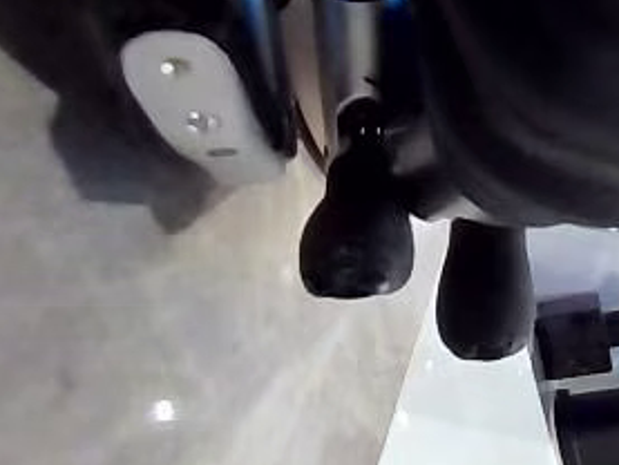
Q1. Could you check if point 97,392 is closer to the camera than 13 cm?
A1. Yes.

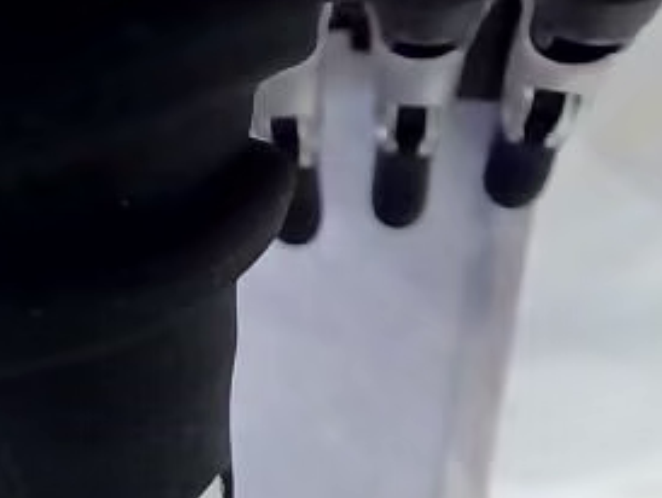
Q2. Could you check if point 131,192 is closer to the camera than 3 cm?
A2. No.

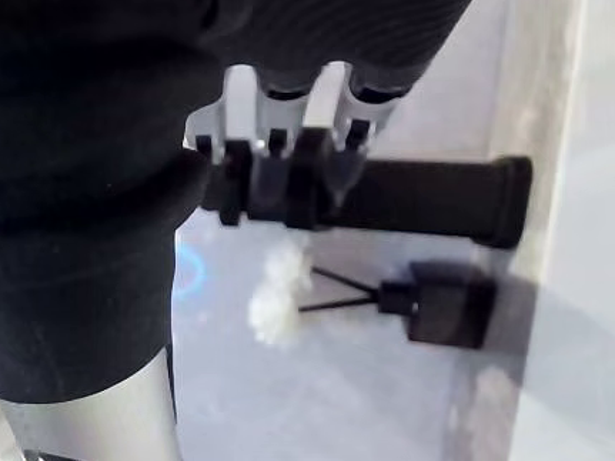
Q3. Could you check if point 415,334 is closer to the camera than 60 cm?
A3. Yes.

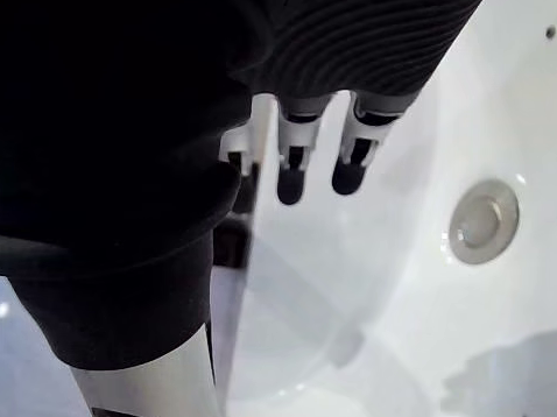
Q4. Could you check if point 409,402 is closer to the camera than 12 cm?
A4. No.

